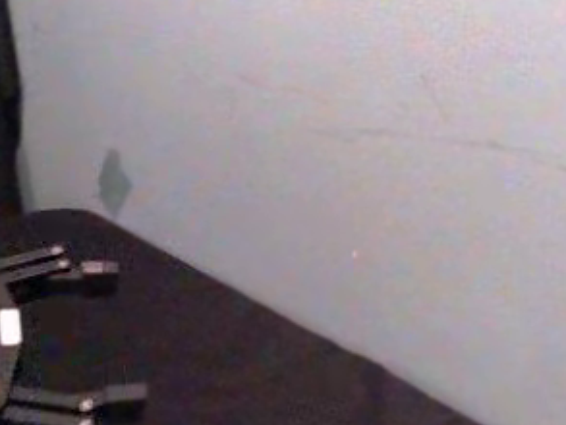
(1) which one closer to camera, the surface at (x=244, y=4) or the surface at (x=78, y=14)?
Solution: the surface at (x=244, y=4)
(2) Along the viewing direction, how far away is the surface at (x=383, y=292)? Report lengths in cm.
Solution: about 54.1 cm
(3) Which one is more in the foreground, the surface at (x=366, y=118) or the surface at (x=28, y=116)?
Solution: the surface at (x=366, y=118)
